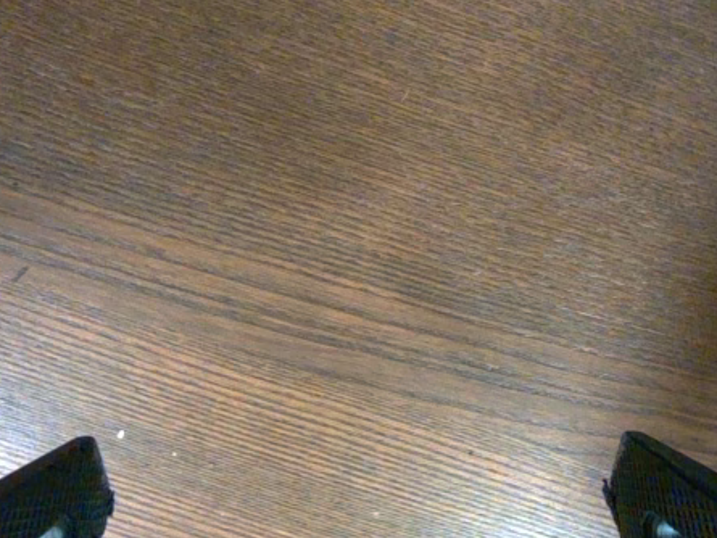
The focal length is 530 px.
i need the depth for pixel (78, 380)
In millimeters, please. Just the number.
164
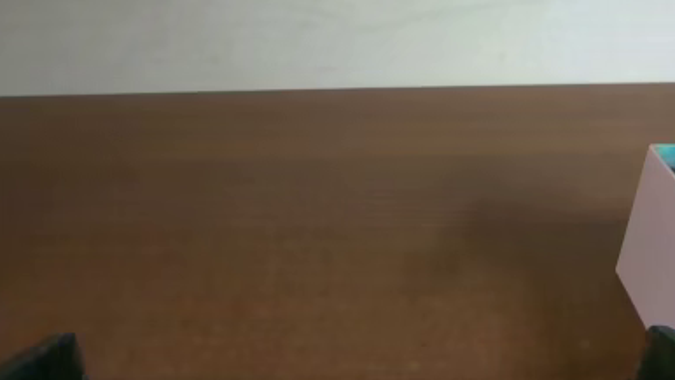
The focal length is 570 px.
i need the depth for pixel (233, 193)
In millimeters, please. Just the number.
449
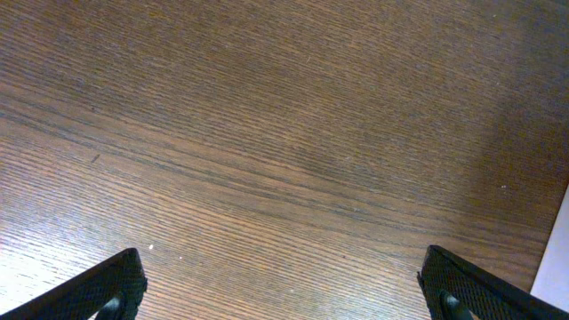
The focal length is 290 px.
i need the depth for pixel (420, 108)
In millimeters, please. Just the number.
170
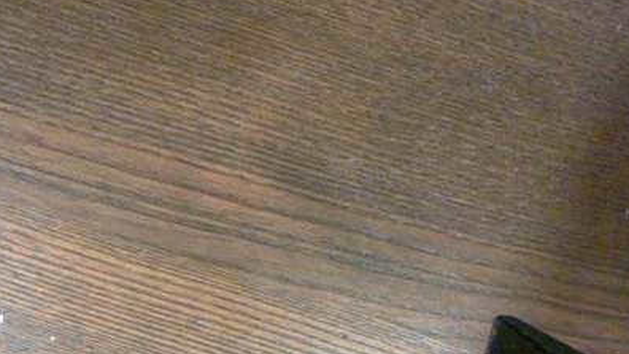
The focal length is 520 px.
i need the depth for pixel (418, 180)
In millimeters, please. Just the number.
176
